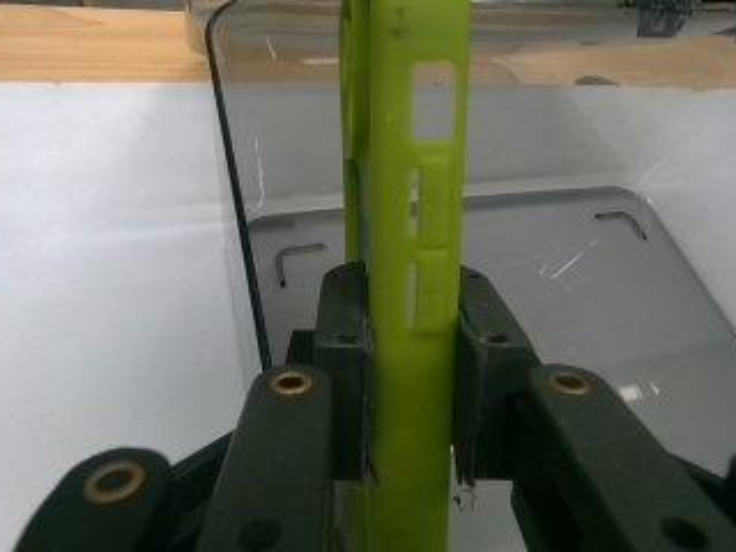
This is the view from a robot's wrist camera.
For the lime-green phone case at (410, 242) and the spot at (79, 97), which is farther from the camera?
spot at (79, 97)
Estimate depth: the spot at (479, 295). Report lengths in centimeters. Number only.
9.5
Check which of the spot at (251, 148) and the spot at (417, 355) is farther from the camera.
spot at (251, 148)
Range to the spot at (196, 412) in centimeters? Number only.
16.8
